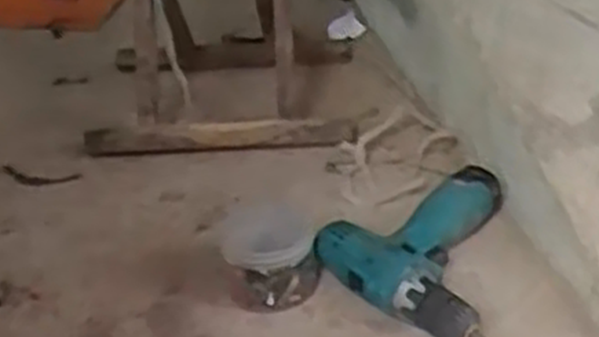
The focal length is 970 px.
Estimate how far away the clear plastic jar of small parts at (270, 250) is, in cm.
89.3
